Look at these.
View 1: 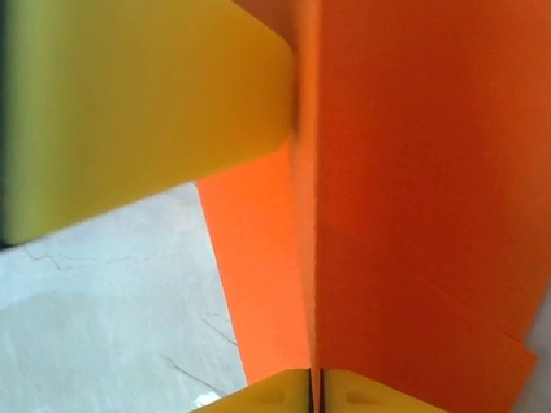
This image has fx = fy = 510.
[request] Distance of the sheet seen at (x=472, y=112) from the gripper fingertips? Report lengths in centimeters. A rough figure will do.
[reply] 6 centimetres, roughly.
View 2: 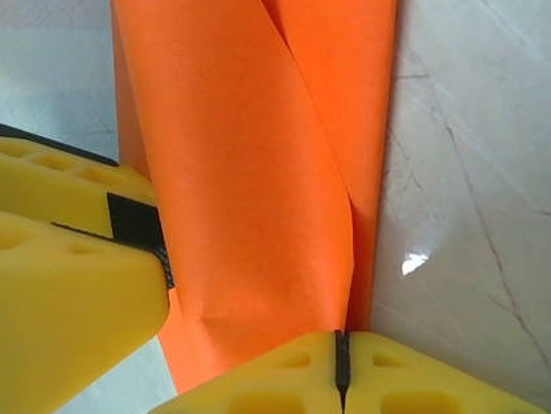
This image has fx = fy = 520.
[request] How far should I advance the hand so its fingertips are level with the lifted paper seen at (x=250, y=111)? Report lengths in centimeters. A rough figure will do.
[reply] About 2 centimetres, forward only.
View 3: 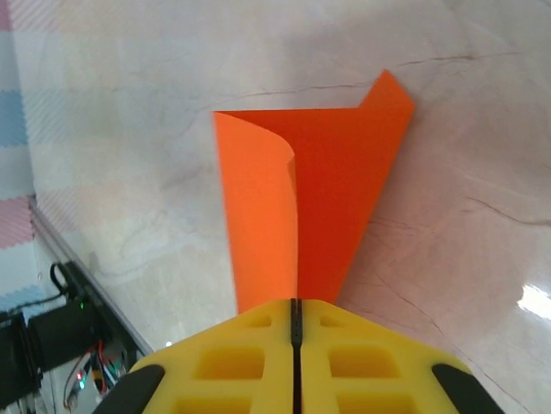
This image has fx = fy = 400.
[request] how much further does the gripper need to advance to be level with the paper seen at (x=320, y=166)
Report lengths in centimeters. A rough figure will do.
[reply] About 5 centimetres along the axis.
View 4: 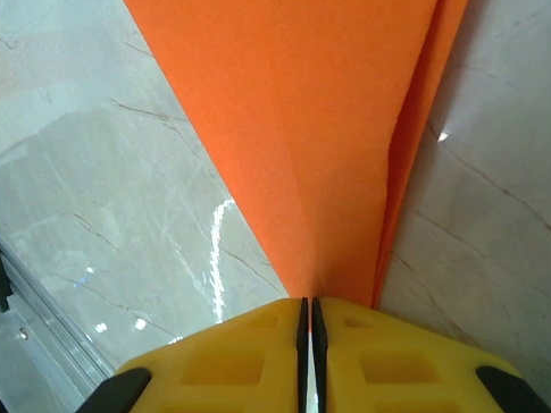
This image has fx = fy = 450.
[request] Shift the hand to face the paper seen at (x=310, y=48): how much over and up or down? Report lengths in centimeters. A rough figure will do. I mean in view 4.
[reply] Jog 0 centimetres left and 6 centimetres up.
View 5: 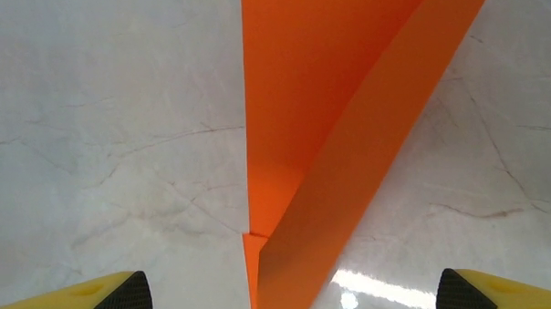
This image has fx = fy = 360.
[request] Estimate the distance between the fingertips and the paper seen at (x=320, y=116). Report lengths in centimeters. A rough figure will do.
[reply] The paper seen at (x=320, y=116) is 7 centimetres away.
